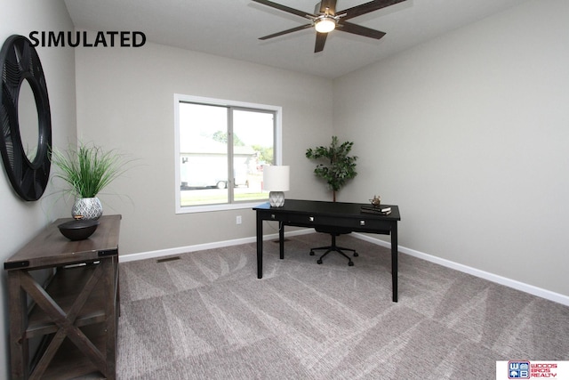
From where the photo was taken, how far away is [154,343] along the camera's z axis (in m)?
1.91

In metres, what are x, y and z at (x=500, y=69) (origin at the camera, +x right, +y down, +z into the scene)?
(2.25, -1.25, 2.80)

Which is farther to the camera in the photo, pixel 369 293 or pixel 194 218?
pixel 194 218

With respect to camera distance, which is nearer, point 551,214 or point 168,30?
point 551,214

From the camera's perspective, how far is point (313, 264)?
341 centimetres

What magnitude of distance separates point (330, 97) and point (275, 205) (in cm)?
297

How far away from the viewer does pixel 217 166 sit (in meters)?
4.21

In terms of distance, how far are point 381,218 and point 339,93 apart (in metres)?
3.20

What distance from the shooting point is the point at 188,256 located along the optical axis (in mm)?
3713

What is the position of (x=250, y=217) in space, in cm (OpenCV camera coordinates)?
(-56, 45, 440)

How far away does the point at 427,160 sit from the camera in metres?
3.56

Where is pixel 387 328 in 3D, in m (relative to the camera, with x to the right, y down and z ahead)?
(0.79, 1.07, 2.07)

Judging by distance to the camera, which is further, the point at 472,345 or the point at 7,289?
the point at 472,345

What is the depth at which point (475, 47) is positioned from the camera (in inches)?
118

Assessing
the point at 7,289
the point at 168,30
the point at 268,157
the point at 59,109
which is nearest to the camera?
the point at 7,289

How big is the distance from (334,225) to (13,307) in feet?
7.54

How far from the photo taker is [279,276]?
3.06 meters

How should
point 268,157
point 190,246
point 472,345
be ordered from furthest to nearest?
point 268,157 → point 190,246 → point 472,345

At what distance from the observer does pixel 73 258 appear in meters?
1.36

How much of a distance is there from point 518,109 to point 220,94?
11.9ft

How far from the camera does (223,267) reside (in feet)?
10.9

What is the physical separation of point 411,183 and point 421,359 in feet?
8.31

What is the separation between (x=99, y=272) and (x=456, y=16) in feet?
12.9
